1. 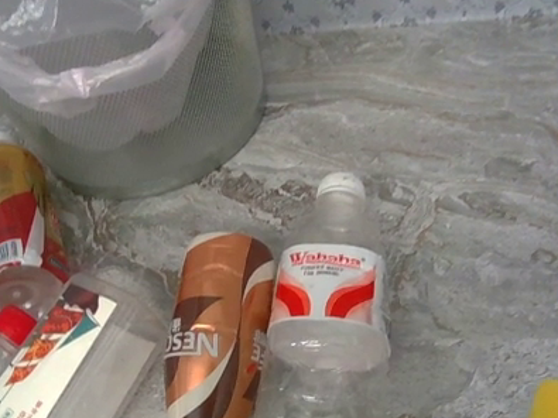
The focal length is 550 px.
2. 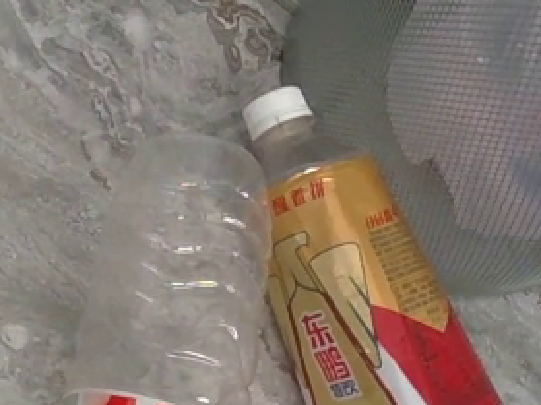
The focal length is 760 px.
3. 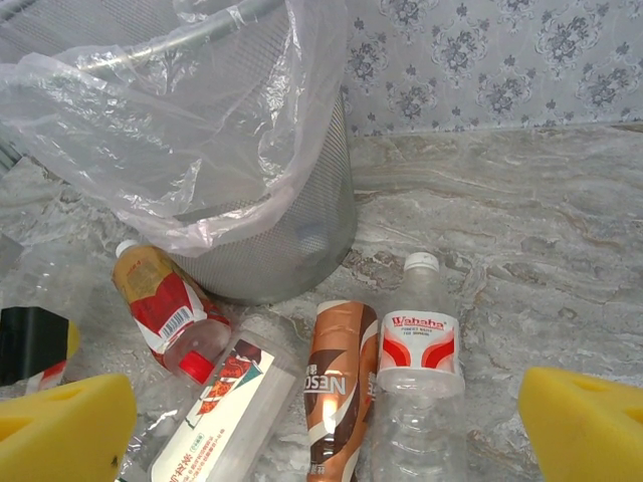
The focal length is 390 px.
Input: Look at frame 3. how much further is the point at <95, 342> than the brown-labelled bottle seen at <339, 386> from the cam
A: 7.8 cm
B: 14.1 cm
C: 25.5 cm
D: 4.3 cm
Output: B
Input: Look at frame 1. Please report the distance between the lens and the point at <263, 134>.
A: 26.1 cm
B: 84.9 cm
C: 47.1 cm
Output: C
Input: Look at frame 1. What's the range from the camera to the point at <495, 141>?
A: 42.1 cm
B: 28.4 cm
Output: A
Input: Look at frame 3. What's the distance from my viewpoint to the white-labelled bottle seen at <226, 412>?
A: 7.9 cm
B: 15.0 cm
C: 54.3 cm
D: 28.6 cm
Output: D
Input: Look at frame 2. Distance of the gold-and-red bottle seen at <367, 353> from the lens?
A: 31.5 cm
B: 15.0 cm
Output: A
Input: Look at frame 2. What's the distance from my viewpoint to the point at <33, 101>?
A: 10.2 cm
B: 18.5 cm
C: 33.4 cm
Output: C
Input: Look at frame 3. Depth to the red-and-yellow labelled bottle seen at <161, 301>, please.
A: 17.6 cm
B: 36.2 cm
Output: B
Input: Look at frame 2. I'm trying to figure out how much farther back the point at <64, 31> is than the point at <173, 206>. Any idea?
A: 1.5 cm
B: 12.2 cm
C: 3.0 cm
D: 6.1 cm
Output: D
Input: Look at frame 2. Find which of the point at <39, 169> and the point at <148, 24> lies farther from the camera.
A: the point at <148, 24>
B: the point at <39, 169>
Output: A
